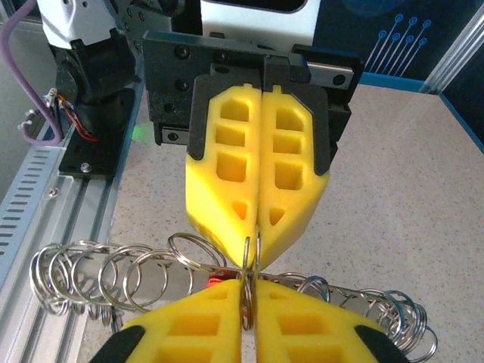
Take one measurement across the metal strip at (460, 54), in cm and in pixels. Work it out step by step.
True size ≈ 5.3 cm
Edges: (451, 47), (468, 60)
Size in pixels = √((468 - 451)² + (60 - 47)²) = 21 px
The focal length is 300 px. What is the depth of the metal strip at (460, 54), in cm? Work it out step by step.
Depth = focal length · true size / size in pixels = 300 · 5.3 / 21 = 75.7 cm
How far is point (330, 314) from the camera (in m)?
0.068
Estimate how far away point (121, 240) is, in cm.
35.6
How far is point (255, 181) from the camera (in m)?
0.097
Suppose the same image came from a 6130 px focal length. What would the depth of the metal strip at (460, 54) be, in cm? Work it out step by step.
Depth = focal length · true size / size in pixels = 6130 · 5.3 / 21 = 1547.1 cm
